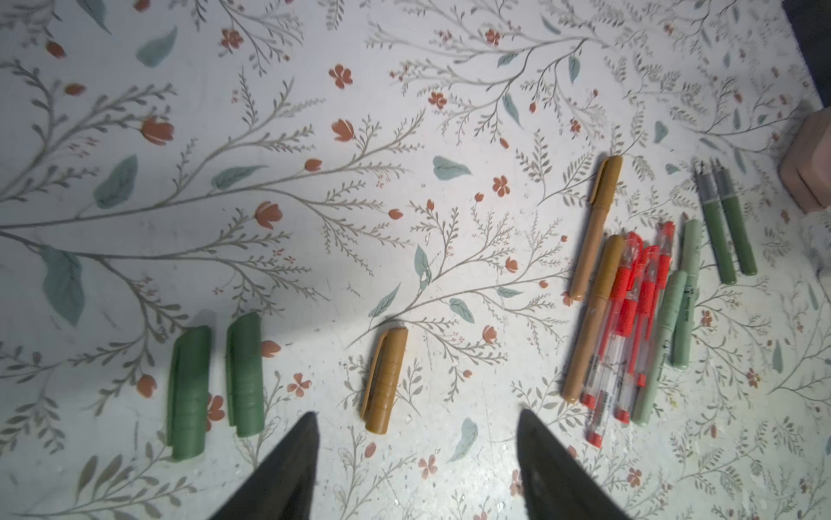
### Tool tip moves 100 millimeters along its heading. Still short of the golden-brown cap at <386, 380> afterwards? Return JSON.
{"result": false}

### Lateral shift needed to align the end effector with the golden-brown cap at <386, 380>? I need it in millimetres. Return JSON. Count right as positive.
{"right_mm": -17}

